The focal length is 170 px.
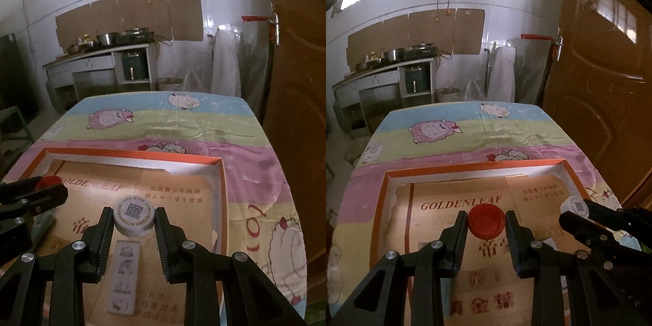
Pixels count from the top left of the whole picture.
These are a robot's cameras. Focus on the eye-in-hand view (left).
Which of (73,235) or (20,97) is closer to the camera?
(73,235)

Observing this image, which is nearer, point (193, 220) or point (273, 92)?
point (193, 220)

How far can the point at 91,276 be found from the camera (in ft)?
0.197

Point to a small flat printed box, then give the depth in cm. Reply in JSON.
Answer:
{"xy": [125, 278], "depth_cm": 13.1}

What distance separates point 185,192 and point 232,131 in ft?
0.619

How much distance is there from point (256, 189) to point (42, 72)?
9.269 ft

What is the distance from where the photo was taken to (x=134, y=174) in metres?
0.245

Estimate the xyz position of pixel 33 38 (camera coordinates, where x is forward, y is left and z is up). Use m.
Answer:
(1.469, 1.740, 1.847)

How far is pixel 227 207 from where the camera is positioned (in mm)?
166

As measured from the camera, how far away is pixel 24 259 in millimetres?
50

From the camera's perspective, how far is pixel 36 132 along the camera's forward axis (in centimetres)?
168.0

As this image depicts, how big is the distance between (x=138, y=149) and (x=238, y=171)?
0.551 ft

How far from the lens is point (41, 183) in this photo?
0.138 metres

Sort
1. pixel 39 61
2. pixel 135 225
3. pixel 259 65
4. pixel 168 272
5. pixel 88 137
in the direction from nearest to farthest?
pixel 168 272, pixel 135 225, pixel 88 137, pixel 259 65, pixel 39 61

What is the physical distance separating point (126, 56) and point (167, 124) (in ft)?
4.670

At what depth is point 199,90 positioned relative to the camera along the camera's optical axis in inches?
44.60

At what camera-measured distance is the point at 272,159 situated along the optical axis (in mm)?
266

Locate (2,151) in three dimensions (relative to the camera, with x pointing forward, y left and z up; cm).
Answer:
(125.7, 168.6, 14.2)
